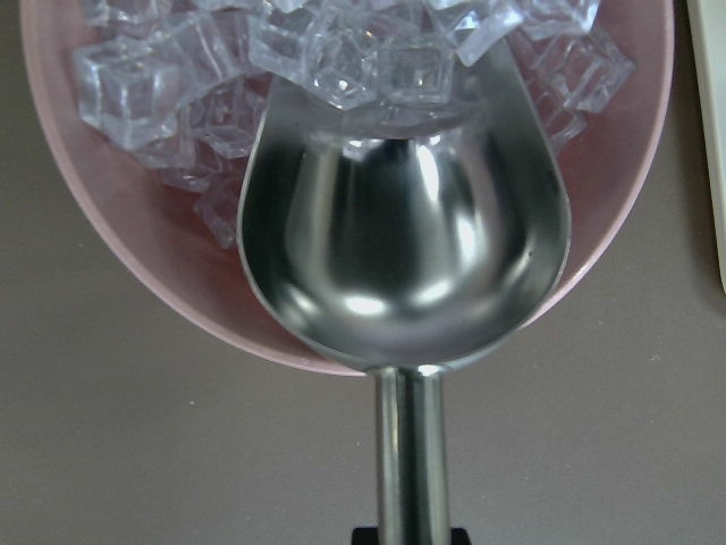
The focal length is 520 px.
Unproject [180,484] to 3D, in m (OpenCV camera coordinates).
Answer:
(-0.088, 0.102, 0.251)

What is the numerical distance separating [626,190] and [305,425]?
0.177 m

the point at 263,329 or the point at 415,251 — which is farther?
the point at 263,329

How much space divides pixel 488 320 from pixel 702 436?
0.244 metres

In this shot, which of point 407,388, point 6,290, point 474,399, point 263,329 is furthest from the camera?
point 474,399

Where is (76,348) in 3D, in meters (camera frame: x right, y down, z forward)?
(-0.132, 0.035, 0.240)

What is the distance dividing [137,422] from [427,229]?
181mm

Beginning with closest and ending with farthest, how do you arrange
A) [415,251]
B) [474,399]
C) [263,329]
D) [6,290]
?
1. [415,251]
2. [263,329]
3. [6,290]
4. [474,399]

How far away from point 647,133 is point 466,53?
0.238 ft

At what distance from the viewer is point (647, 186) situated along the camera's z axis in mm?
284

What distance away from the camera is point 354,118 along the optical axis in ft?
0.518

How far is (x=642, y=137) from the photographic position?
18.6 cm

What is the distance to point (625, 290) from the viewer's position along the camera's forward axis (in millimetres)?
286

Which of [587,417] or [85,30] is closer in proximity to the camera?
[85,30]

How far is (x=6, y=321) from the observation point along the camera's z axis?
0.234m

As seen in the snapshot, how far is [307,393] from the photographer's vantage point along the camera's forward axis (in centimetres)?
25.9

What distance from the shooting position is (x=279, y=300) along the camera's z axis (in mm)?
141

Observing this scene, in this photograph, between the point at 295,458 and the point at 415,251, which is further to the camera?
the point at 295,458

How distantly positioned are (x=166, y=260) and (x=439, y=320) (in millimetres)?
92

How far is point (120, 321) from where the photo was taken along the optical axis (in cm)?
24.3

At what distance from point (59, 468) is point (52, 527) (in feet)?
0.093

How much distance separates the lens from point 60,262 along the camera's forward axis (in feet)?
0.777

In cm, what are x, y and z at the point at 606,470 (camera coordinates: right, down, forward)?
(13.4, 11.1, 29.1)
